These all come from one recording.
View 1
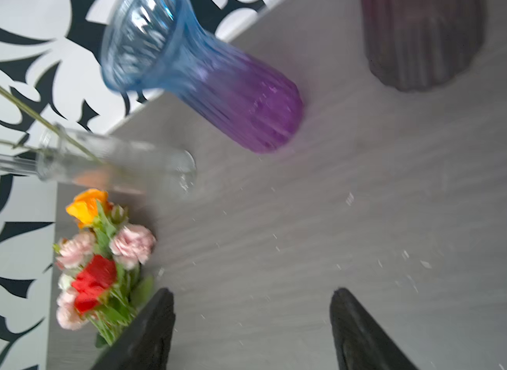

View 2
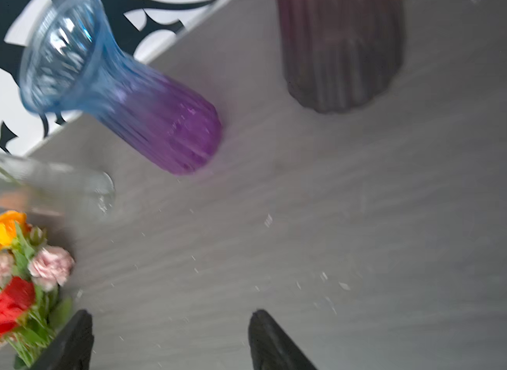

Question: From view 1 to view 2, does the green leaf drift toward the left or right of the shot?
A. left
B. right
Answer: A

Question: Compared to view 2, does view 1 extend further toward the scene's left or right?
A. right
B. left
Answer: B

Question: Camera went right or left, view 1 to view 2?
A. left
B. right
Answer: B

